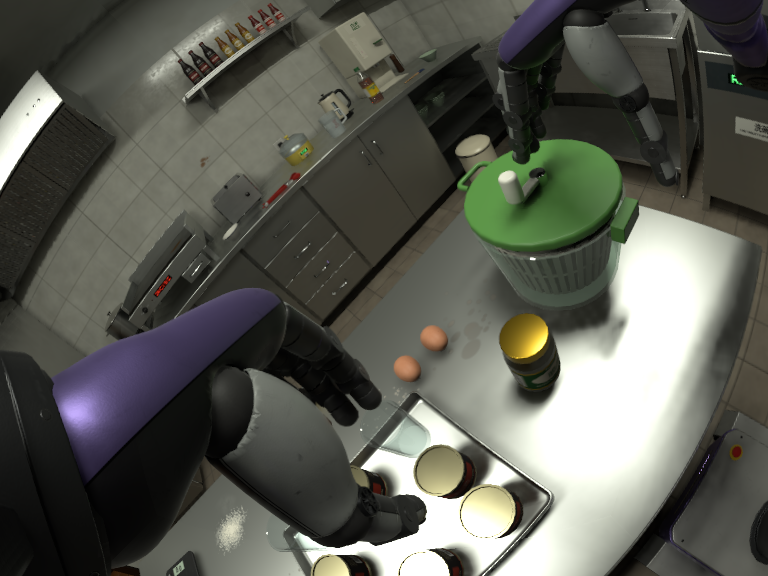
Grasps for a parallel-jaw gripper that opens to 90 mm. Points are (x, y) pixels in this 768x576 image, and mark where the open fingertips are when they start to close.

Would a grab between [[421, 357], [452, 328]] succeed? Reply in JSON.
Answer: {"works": true}

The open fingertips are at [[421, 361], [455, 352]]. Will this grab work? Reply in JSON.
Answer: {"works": false, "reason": "slips"}

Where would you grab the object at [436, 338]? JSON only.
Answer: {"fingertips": [[424, 355], [451, 331]]}

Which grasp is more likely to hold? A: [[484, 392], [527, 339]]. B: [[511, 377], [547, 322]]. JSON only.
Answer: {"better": "B", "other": "finger_hits_object"}

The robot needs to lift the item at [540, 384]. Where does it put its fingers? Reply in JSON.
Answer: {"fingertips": [[498, 362], [560, 333]]}

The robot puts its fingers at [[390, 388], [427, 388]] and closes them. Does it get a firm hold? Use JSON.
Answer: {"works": false, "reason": "slips"}

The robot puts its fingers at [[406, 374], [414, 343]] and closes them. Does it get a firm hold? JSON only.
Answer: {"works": false, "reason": "finger_hits_object"}

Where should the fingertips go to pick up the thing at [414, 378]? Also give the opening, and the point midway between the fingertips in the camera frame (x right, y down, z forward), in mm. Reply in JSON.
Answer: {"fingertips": [[400, 386], [424, 359]], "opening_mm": 63, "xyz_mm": [49, 147, 567]}

